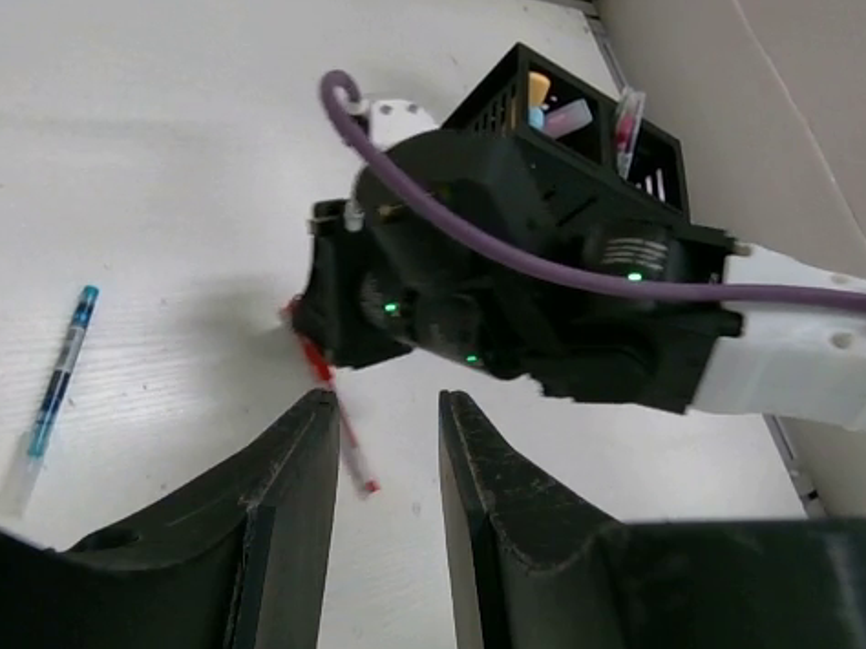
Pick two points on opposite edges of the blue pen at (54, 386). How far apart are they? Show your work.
True span: about 14.2 cm
Edges: (6, 516), (92, 285)
Span in the image = sqrt((92 - 6)^2 + (516 - 285)^2) = 246 px
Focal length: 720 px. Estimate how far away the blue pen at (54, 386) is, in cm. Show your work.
Depth = focal length * true span / span in the image = 720 * 14.2 / 246 = 41.6 cm
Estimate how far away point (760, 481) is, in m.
0.73
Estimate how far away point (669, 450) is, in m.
0.67
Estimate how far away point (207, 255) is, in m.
0.50
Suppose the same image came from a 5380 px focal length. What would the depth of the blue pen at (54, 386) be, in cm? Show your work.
Depth = focal length * true span / span in the image = 5380 * 14.2 / 246 = 310.6 cm
